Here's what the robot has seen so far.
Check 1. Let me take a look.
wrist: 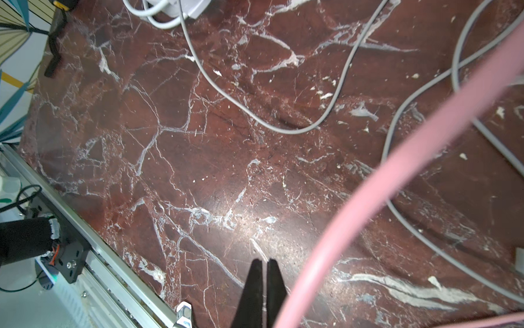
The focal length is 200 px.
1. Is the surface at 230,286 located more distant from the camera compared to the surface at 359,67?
yes
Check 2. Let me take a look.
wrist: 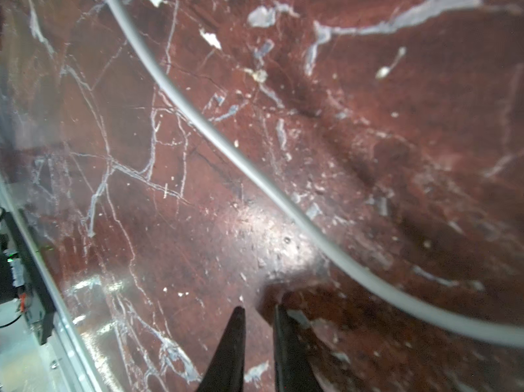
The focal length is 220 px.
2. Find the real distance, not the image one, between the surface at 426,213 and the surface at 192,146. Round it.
0.10m
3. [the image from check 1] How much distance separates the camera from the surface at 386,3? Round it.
0.18m
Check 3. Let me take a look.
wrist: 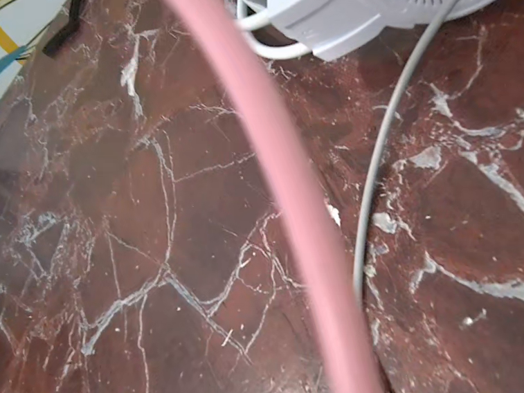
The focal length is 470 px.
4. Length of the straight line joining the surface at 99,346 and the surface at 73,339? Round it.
0.03m
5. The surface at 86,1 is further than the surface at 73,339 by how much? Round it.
0.19m
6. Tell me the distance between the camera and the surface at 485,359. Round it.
0.16m
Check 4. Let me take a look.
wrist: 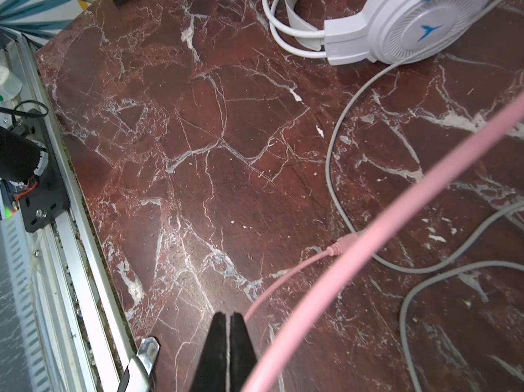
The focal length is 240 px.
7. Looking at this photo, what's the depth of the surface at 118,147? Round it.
0.32m
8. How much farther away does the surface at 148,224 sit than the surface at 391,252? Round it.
0.04m
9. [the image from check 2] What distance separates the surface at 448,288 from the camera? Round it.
0.07m
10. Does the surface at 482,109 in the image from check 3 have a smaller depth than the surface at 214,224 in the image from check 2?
no
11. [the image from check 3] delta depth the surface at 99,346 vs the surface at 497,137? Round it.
0.12m
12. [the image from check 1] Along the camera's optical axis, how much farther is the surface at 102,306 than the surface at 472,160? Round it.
0.16m
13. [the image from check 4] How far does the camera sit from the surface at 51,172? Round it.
0.31m
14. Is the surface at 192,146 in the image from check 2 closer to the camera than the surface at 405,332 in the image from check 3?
yes
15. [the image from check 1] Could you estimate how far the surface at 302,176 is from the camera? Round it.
0.21m
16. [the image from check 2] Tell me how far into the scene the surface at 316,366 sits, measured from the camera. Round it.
0.09m
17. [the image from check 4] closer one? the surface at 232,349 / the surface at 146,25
the surface at 232,349
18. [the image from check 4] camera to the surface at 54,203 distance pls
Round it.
0.30m
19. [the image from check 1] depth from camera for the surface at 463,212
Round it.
0.16m
